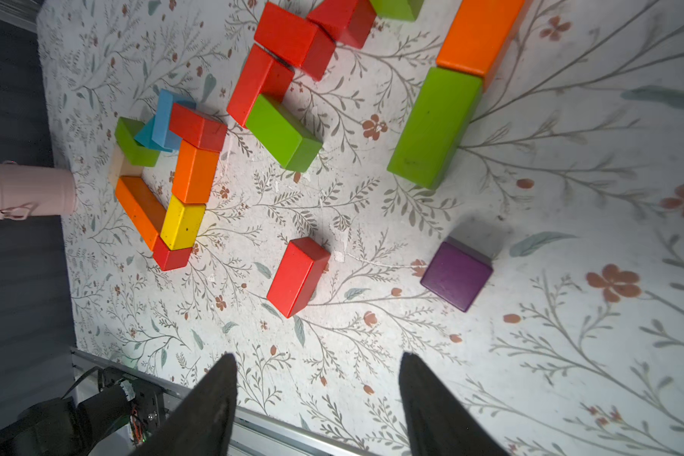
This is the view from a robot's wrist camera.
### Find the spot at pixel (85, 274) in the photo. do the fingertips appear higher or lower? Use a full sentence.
The fingertips are lower in the photo.

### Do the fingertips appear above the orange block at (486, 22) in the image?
No.

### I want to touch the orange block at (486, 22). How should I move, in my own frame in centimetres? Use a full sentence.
Getting the fingertips onto the orange block at (486, 22) requires moving 8.5cm right, 11.6cm up and 10.2cm forward.

